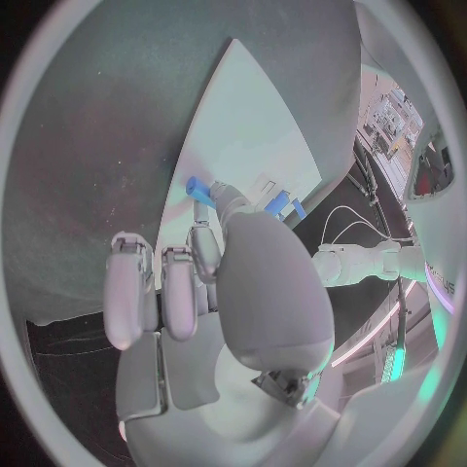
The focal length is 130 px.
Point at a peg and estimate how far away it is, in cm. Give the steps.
Position in the image: (199, 191)
Edge pixels: (196, 200), (207, 187)
Apparent size = √((207 - 196)² + (200 - 187)²) = 17 px
Real size ≈ 1.5 cm
Distance from the camera = focal length × real size / apparent size = 130 × 1.5 / 17 = 11.5 cm
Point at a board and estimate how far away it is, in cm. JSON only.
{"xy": [244, 127], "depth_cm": 10.2}
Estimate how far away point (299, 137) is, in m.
0.143
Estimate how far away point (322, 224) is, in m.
0.652
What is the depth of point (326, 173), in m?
0.310
